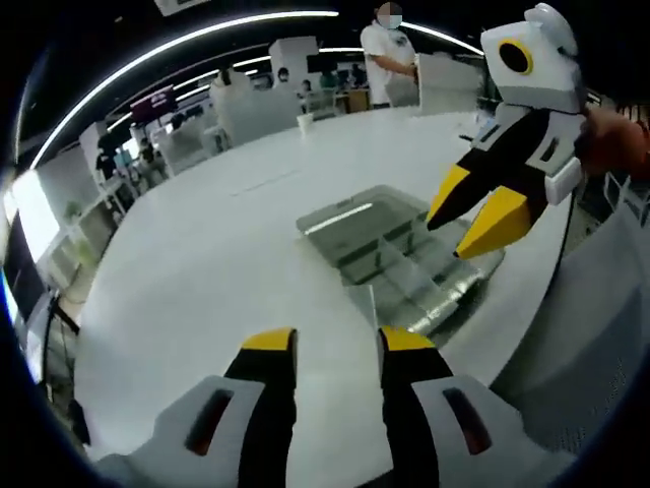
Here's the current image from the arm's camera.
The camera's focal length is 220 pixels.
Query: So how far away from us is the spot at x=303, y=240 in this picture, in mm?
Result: Maybe 327 mm.
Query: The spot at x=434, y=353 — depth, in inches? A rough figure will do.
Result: Around 3 in.
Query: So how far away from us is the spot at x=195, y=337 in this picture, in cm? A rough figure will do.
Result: 21 cm, roughly.
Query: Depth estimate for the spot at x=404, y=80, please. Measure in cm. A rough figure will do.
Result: It's roughly 121 cm from the lens.
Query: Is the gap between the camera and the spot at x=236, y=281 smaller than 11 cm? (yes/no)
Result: No.
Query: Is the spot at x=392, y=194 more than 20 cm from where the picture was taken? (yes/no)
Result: Yes.
